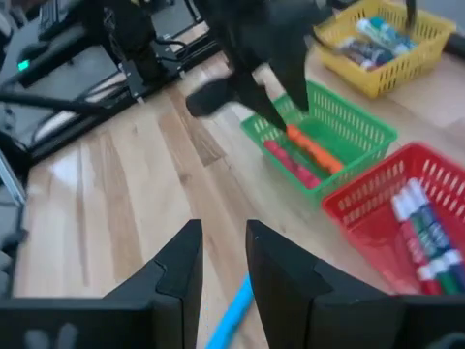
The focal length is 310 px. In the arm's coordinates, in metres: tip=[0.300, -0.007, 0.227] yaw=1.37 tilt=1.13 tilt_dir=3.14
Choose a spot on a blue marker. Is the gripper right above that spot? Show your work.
Blue marker: pixel (439, 236)
Where the gripper would land: below the picture
Gap right in the picture ≈ 0.139 m
Gap up in the picture ≈ 0.090 m
Picture right, in the arm's axes = (cos(yaw), sin(yaw)) = (cos(1.37), sin(1.37)) = (0.199, 0.980)
Picture up, in the arm's axes = (-sin(yaw), cos(yaw)) = (-0.980, 0.199)
Move = gap right · picture right + gap up · picture up = 0.139 · (0.199, 0.980) + 0.090 · (-0.980, 0.199) = (-0.061, 0.154) m
New position = tip + move = (0.300, -0.007) + (-0.061, 0.154) = (0.239, 0.147) m
Distance to move = √((-0.061)² + 0.154²) = 0.166 m
Lined up (within 0.02 m)? 0.166 ≥ 0.02, so no
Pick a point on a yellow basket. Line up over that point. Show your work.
Yellow basket: pixel (377, 81)
Where the gripper would land: below the picture
Gap right in the picture ≈ 0.158 m
Gap up in the picture ≈ 0.295 m
Picture right, in the arm's axes = (cos(yaw), sin(yaw)) = (cos(1.37), sin(1.37)) = (0.199, 0.980)
Picture up, in the arm's axes = (-sin(yaw), cos(yaw)) = (-0.980, 0.199)
Move = gap right · picture right + gap up · picture up = 0.158 · (0.199, 0.980) + 0.295 · (-0.980, 0.199) = (-0.258, 0.214) m
New position = tip + move = (0.300, -0.007) + (-0.258, 0.214) = (0.042, 0.207) m
Distance to move = √((-0.258)² + 0.214²) = 0.335 m
Already lined up (within 0.02 m)? 0.335 ≥ 0.02, so no
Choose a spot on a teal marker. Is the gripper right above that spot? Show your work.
Teal marker: pixel (439, 263)
Where the gripper would land: below the picture
Gap right in the picture ≈ 0.128 m
Gap up in the picture ≈ 0.066 m
Picture right, in the arm's axes = (cos(yaw), sin(yaw)) = (cos(1.37), sin(1.37)) = (0.199, 0.980)
Picture up, in the arm's axes = (-sin(yaw), cos(yaw)) = (-0.980, 0.199)
Move = gap right · picture right + gap up · picture up = 0.128 · (0.199, 0.980) + 0.066 · (-0.980, 0.199) = (-0.039, 0.139) m
New position = tip + move = (0.300, -0.007) + (-0.039, 0.139) = (0.261, 0.132) m
Distance to move = √((-0.039)² + 0.139²) = 0.144 m
Lined up (within 0.02 m)? 0.144 ≥ 0.02, so no
